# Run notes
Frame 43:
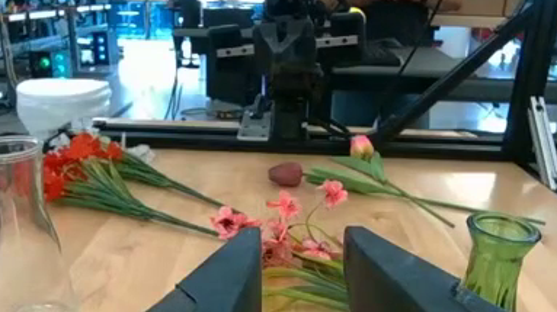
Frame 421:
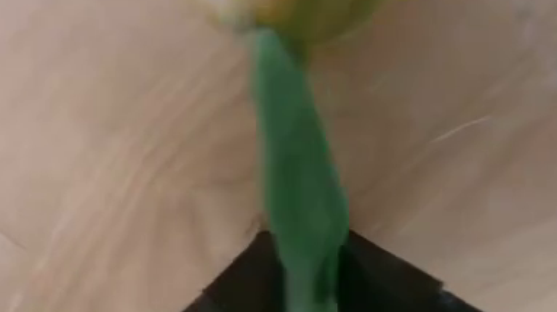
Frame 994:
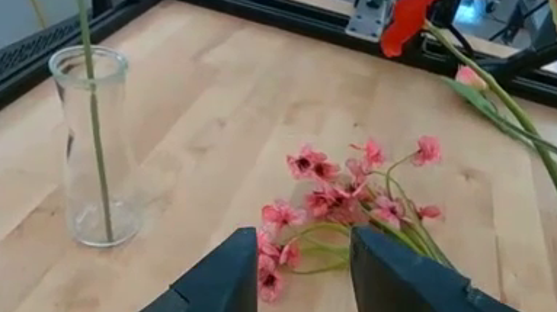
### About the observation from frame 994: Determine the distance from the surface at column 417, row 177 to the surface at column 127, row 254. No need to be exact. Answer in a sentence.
Between the surface at column 417, row 177 and the surface at column 127, row 254, the distance is 300 millimetres.

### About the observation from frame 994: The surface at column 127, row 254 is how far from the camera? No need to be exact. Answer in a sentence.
The surface at column 127, row 254 lies at roughly 355 millimetres from the camera.

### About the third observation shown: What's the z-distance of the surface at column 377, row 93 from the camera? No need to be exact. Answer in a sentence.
The surface at column 377, row 93 lies at roughly 619 millimetres from the camera.

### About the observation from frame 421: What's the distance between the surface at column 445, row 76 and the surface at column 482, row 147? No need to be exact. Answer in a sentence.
A straight line from the surface at column 445, row 76 to the surface at column 482, row 147 would be 16 millimetres long.

